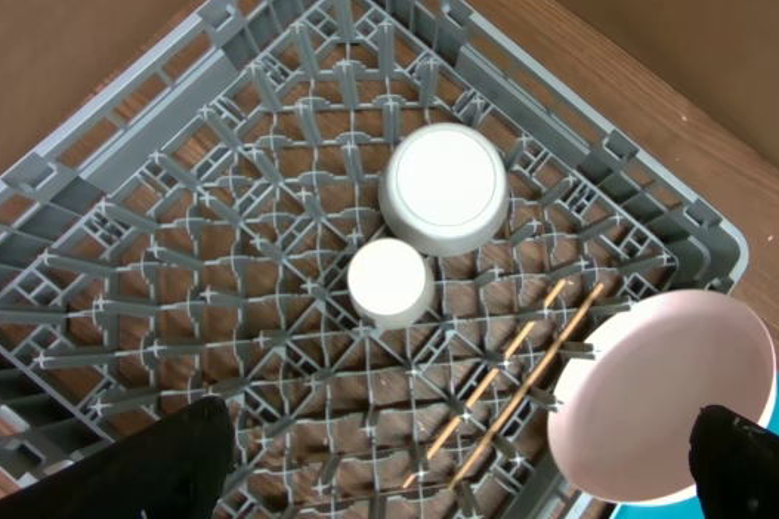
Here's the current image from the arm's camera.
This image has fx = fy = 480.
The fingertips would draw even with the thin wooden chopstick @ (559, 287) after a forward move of 0.338 metres.
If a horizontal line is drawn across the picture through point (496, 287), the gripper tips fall below it.
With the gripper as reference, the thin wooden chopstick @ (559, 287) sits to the right.
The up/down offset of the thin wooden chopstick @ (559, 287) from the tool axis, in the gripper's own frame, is 0.165 metres down.
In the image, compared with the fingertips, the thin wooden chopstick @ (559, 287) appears higher.
